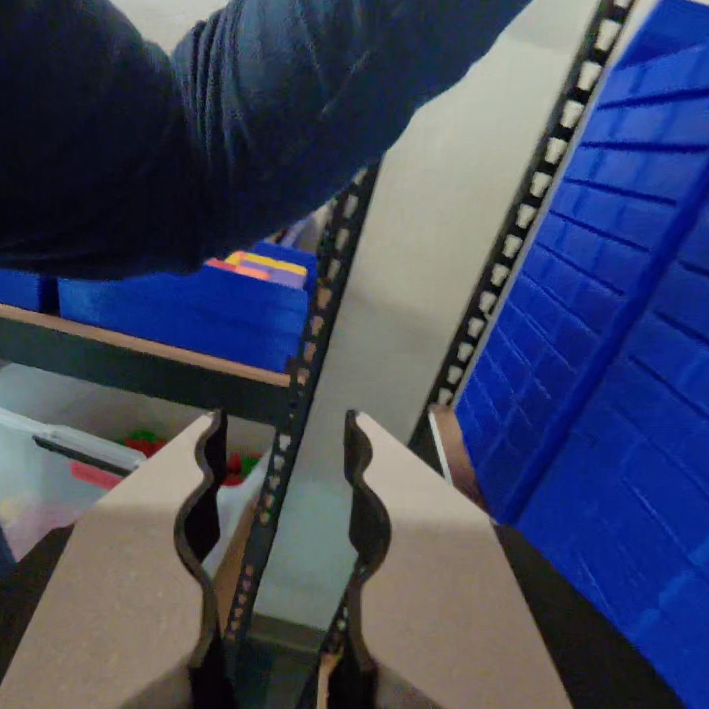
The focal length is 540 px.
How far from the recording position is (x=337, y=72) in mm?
256

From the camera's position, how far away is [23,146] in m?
0.24

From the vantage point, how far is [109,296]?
0.59 metres

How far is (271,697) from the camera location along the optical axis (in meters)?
1.38

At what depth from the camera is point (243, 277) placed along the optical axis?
23.24 inches

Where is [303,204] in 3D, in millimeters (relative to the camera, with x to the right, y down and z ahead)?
(-31, -74, 308)

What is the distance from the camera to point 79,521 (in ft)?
0.27

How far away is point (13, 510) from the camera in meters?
0.70

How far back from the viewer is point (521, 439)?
436 millimetres

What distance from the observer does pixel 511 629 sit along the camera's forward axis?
0.07m
